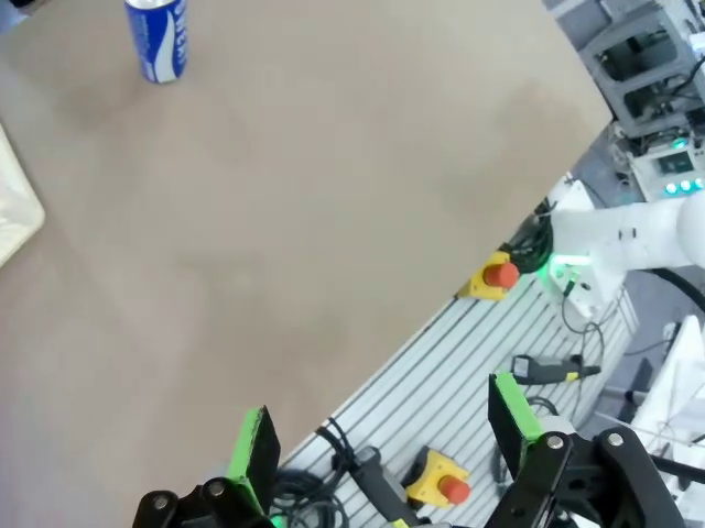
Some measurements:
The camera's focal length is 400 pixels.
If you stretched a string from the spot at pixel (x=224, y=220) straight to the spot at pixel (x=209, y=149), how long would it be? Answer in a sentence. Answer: A string stretched from the spot at pixel (x=224, y=220) to the spot at pixel (x=209, y=149) would measure 7.5 centimetres.
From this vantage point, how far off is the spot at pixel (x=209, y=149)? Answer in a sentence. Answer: Relative to the camera, the spot at pixel (x=209, y=149) sits at a depth of 37.0 centimetres.
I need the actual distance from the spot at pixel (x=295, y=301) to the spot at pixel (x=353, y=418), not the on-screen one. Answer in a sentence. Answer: The 3D distance between the spot at pixel (x=295, y=301) and the spot at pixel (x=353, y=418) comes to 25.8 centimetres.
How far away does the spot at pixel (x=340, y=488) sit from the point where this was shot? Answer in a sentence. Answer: Seen from the camera, the spot at pixel (x=340, y=488) lies at a depth of 54.2 centimetres.
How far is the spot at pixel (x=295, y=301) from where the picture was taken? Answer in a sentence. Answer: From the lens, the spot at pixel (x=295, y=301) is about 39.8 centimetres away.
